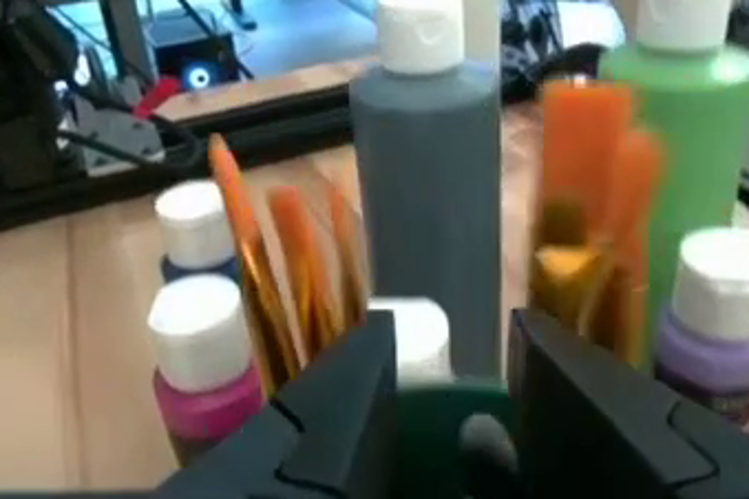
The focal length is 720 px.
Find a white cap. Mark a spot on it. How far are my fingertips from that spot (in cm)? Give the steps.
Where the fingertips would meet: at (468, 345), depth ≈ 10.9 cm
White cap: at (197, 327), depth ≈ 18.9 cm
Ahead = object depth - fingertip depth = 18.9 - 10.9 = 8.0 cm
Right of the fingertips ≈ -6.3 cm
Down from the fingertips ≈ 0.9 cm
Straight-line distance = √(ahead² + right² + down²) = √(8.0² + (-6.3)² + 0.9²) = 10.2 cm
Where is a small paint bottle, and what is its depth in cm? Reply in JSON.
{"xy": [714, 343], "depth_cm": 20.0}
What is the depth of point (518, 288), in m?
0.358
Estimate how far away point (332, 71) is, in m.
0.662
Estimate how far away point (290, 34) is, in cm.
358.9
